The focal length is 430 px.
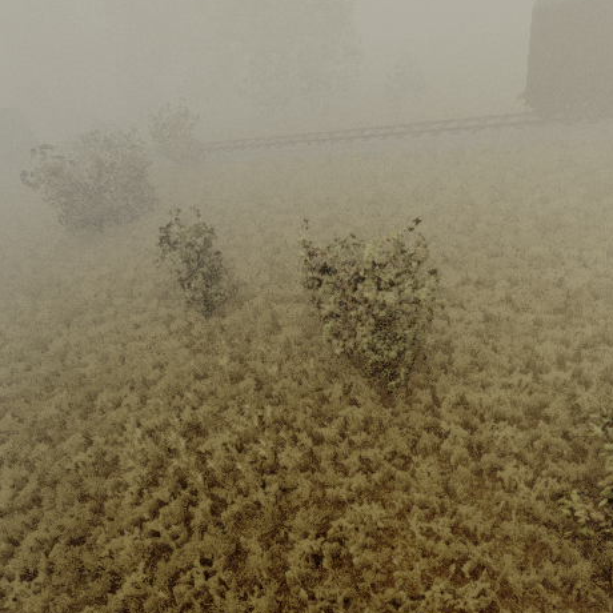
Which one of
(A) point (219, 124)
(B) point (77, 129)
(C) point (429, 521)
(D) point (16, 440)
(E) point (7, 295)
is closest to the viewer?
(C) point (429, 521)

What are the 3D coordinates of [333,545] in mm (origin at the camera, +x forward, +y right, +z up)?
(7128, 481, -4208)

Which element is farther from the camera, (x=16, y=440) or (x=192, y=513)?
(x=16, y=440)

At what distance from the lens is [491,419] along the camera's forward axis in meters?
8.65

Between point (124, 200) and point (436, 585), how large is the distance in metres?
23.0

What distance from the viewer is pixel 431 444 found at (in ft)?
27.5

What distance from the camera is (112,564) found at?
753cm

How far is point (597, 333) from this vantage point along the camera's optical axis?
9.84m

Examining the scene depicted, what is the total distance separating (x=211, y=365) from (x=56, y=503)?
4729 millimetres

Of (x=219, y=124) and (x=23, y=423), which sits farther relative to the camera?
(x=219, y=124)

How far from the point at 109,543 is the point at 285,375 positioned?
5256 mm

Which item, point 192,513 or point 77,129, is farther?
point 77,129

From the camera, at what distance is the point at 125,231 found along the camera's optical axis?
23746mm

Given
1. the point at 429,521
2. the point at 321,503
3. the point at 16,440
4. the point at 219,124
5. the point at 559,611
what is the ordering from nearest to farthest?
the point at 559,611 < the point at 429,521 < the point at 321,503 < the point at 16,440 < the point at 219,124

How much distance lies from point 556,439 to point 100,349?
13.1 m

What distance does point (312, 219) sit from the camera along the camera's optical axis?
19.3 m

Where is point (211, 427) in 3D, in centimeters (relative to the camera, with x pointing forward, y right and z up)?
(1021, -231, -296)

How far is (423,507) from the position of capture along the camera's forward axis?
7660 millimetres

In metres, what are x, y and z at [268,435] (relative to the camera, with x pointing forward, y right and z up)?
(9.28, -0.84, -2.88)
